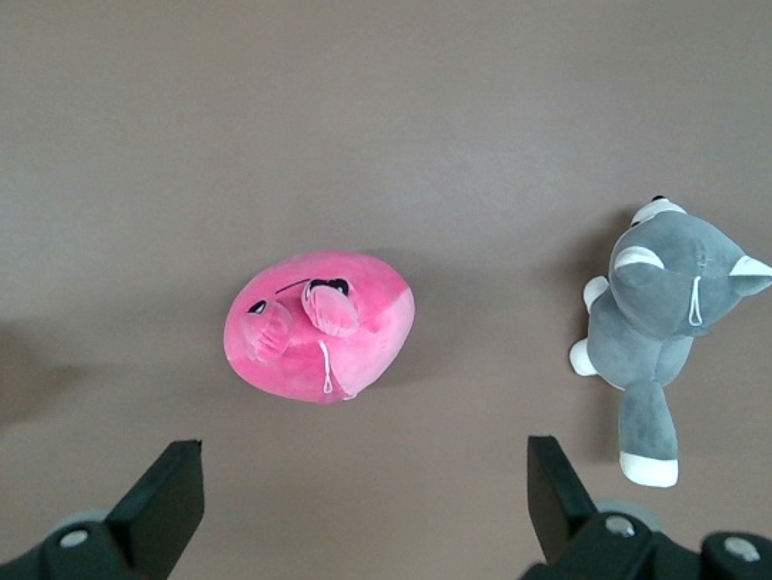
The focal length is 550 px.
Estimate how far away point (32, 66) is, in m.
0.620
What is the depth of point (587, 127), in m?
0.619
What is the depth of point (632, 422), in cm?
53.1
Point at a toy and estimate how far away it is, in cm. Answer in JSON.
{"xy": [317, 326], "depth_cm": 46.0}
